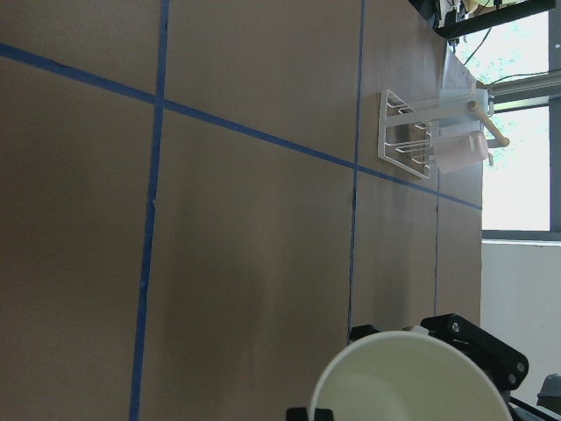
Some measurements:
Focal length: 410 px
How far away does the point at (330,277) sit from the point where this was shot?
Looks like 65.2 cm.
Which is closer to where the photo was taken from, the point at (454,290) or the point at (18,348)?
That would be the point at (18,348).
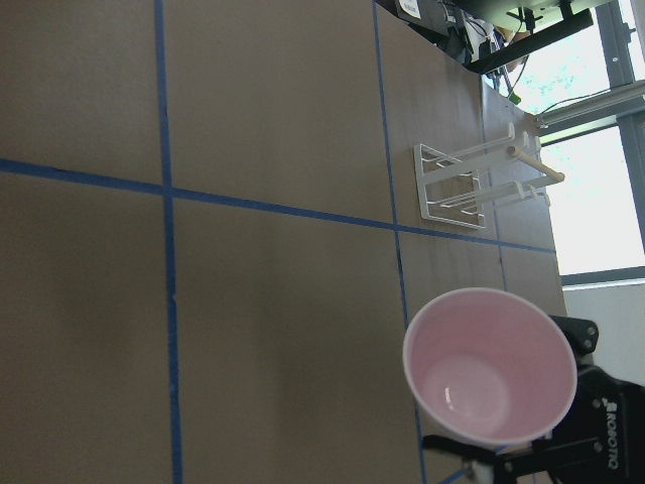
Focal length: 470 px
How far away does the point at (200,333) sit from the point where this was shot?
Looks like 46.0 cm.
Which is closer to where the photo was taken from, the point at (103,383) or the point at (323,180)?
That would be the point at (103,383).
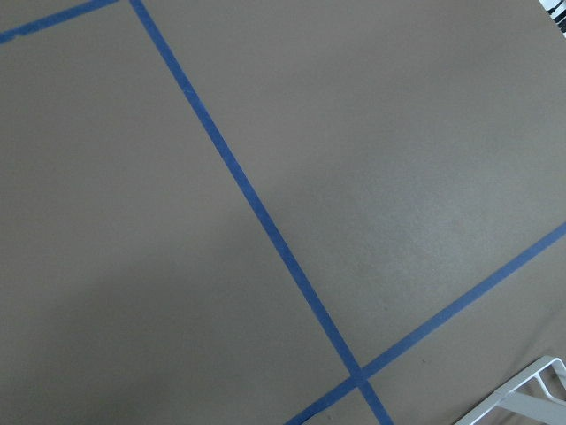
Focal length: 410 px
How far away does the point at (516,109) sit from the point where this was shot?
Looks like 42.2 cm.
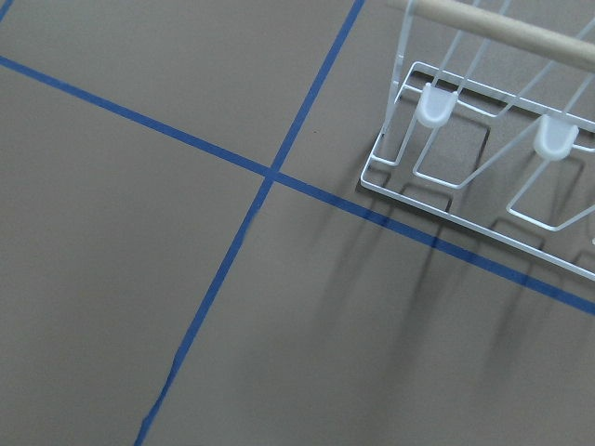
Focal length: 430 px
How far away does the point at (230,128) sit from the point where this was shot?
Looks like 44.0 cm.
